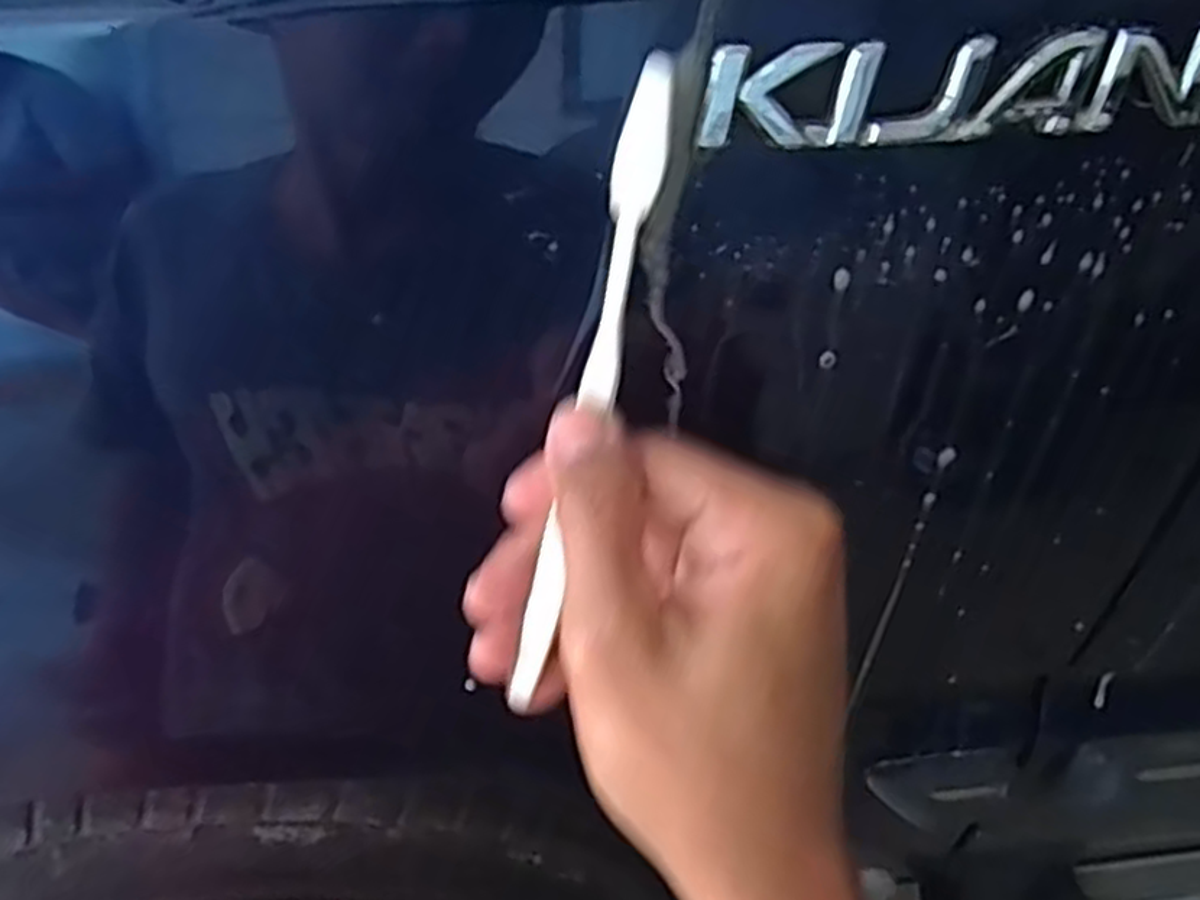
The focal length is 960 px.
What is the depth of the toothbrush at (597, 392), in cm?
25.2
